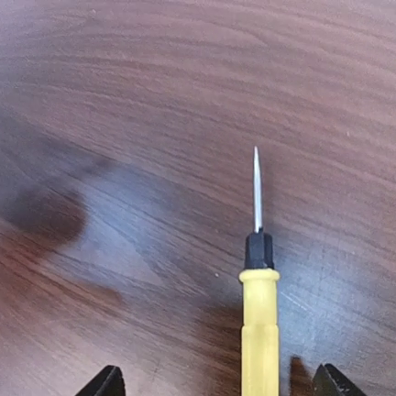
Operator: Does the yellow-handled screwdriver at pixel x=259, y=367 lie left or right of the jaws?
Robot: right
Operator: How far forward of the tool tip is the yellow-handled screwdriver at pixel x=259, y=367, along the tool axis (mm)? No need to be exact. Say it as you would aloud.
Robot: twenty-six millimetres
